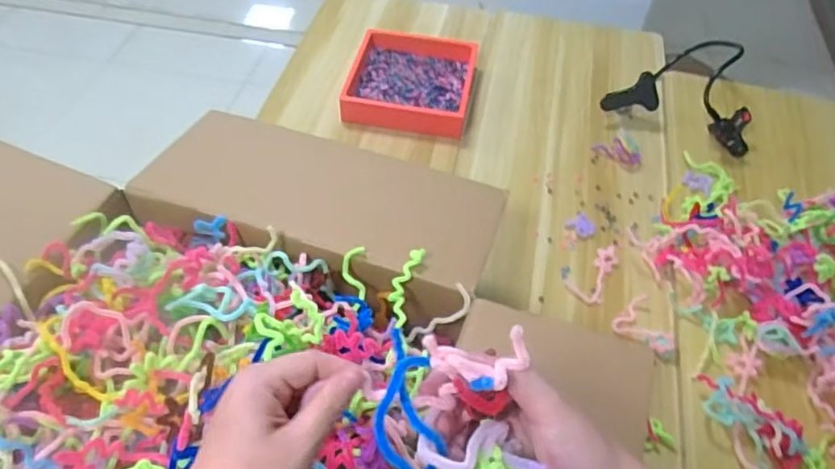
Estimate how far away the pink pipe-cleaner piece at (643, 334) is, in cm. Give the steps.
Opposite edges: (624, 309), (674, 357)
Physical size ≈ 10.6 cm
Apparent size = √((674 − 624)² + (357 − 309)²) = 69 px
Focal length ≈ 600 px
Depth = focal length × physical size / apparent size = 600 × 10.6 / 69 = 92.2 cm
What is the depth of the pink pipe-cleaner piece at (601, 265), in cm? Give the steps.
Opposite edges: (597, 248), (597, 304)
Physical size ≈ 9.3 cm
Apparent size = 304 − 248 = 56 px
Depth = focal length × physical size / apparent size = 600 × 9.3 / 56 = 99.6 cm
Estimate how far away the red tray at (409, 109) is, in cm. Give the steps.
Opposite edges: (347, 75), (470, 95)
Physical size ≈ 26.3 cm
Apparent size = √((470 − 347)² + (95 − 75)²) = 125 px
Depth = focal length × physical size / apparent size = 600 × 26.3 / 125 = 126.2 cm
